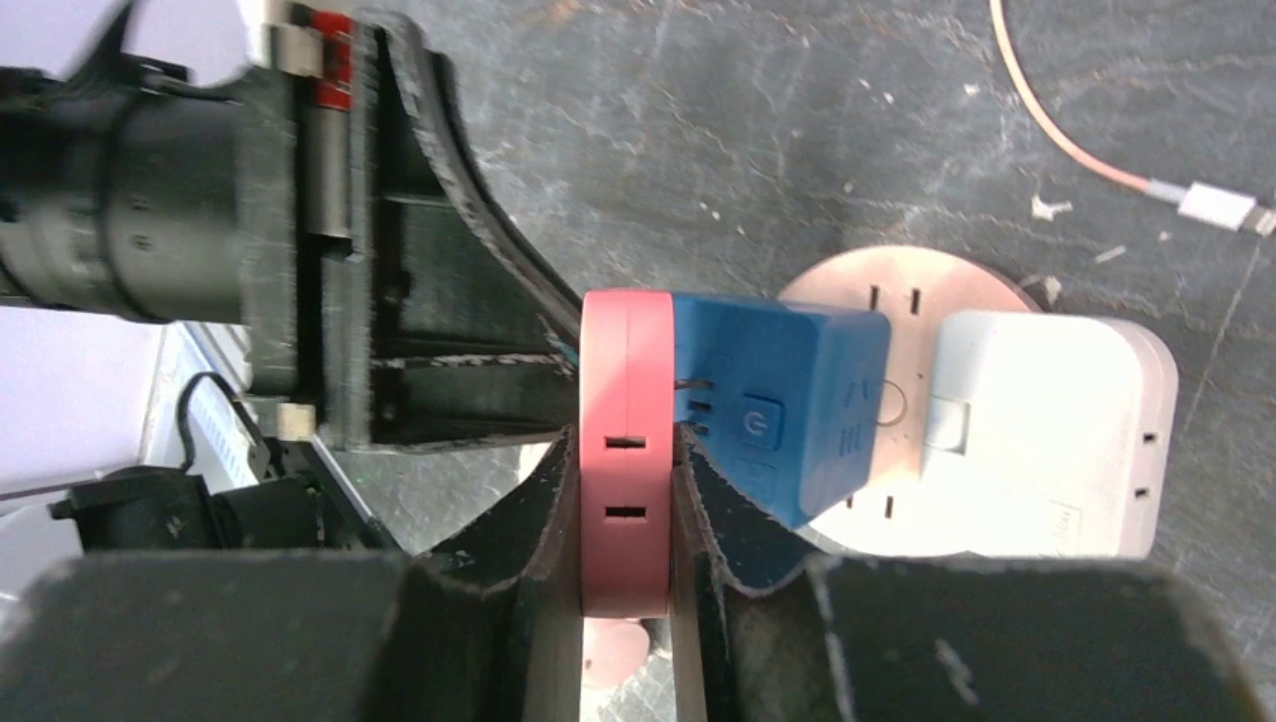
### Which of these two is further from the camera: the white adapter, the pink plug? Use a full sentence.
Ranking the white adapter and the pink plug by depth, the farther comes out as the white adapter.

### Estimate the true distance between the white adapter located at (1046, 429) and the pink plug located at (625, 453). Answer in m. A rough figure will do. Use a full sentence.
The estimated distance from the pink plug to the white adapter is 0.11 m.

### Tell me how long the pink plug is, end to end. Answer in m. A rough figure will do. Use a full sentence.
End to end, the pink plug spans about 0.06 m.

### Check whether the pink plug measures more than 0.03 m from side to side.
no

